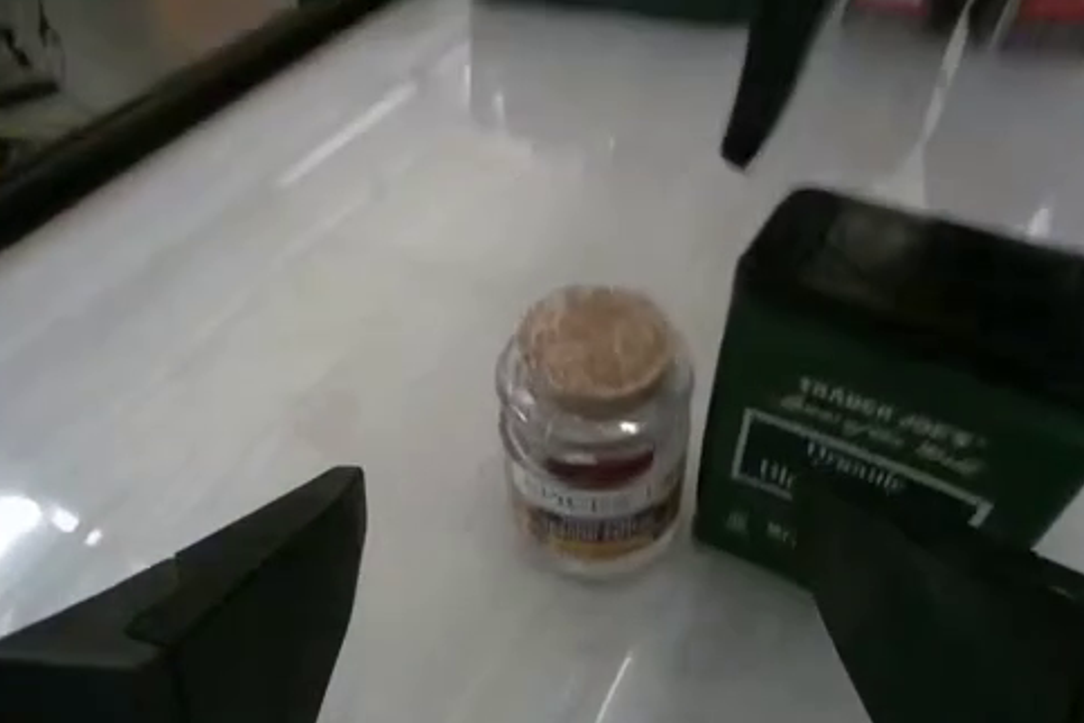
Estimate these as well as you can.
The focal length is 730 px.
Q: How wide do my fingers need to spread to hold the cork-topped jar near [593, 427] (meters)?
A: 0.038 m.
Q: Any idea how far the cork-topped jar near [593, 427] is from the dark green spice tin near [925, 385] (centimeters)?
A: 5.4 cm.
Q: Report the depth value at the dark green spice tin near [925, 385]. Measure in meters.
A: 0.104 m.
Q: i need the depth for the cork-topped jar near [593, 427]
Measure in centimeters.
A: 13.3 cm.
